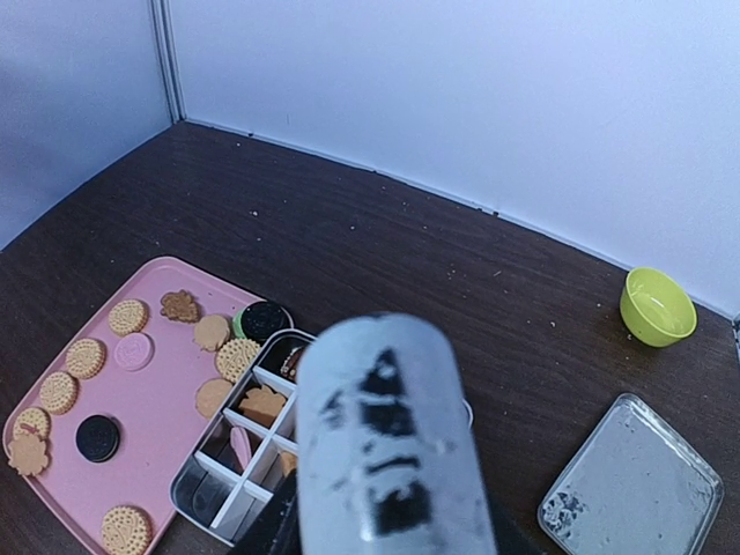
### After a horizontal flip of this frame, like a selfie preview, where would the round golden cookie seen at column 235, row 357 appear: left or right?
Right.

### In a list sorted by decreasing x-coordinate, would an object exactly at the image centre come before or after the round golden cookie?
Before.

